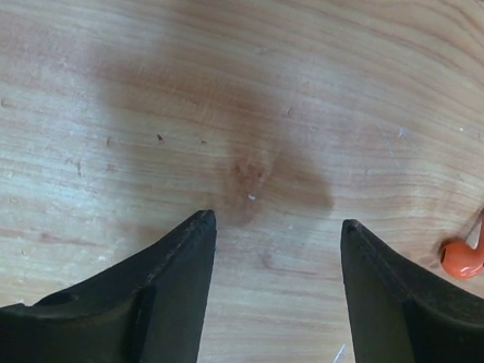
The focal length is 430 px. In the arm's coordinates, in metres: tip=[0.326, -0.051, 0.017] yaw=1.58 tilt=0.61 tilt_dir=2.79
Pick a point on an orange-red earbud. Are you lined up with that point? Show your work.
Orange-red earbud: pixel (463, 262)
Where the gripper would land if lowered vertically: (269, 215)
Gap right in the picture ≈ 0.080 m
Gap up in the picture ≈ -0.023 m
Picture right, in the arm's axes = (cos(yaw), sin(yaw)) = (cos(1.58), sin(1.58)) = (-0.009, 1.000)
Picture up, in the arm's axes = (-sin(yaw), cos(yaw)) = (-1.000, -0.009)
Move = gap right * picture right + gap up * picture up = 0.080 * (-0.009, 1.000) + (-0.023) * (-1.000, -0.009) = (0.022, 0.080) m
New position = tip + move = (0.326, -0.051) + (0.022, 0.080) = (0.348, 0.029) m
Length of the move = sqrt(0.022^2 + 0.080^2) = 0.083 m
Lined up (within 0.02 m)? 0.083 >= 0.02, so no
